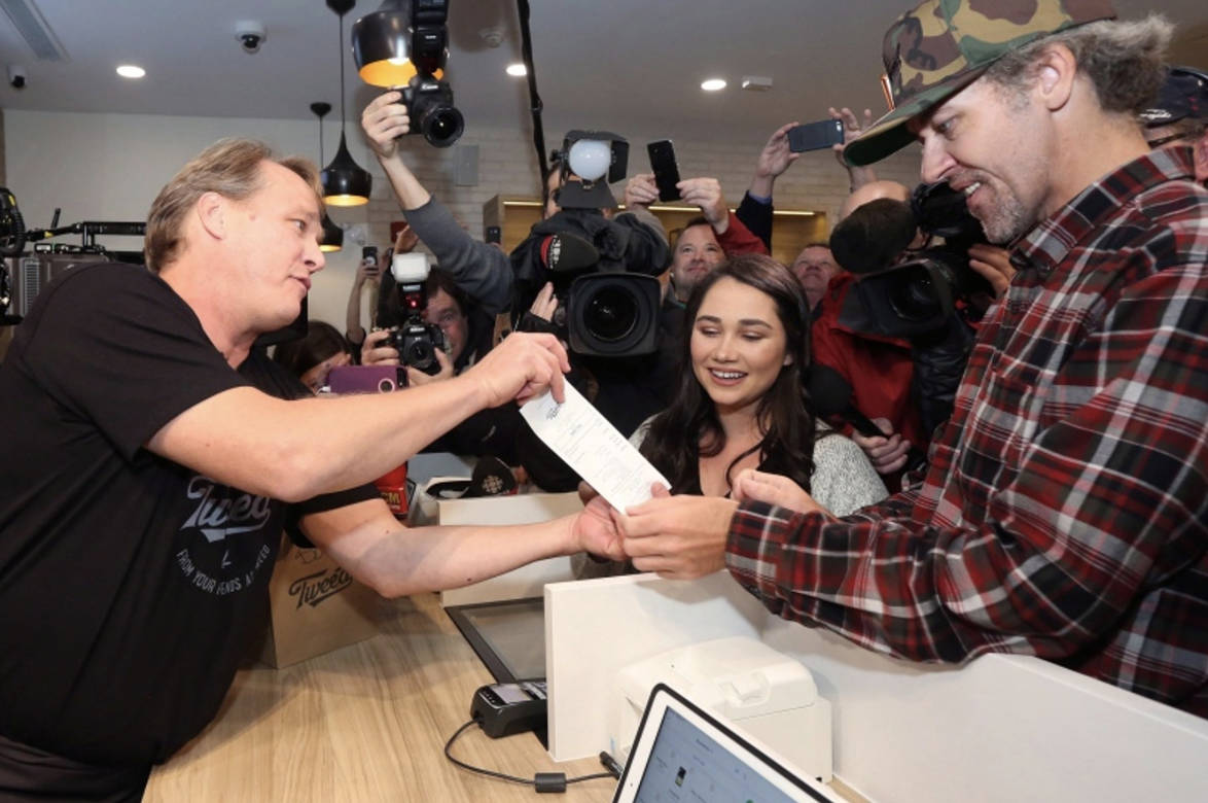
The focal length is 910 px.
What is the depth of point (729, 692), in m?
1.088
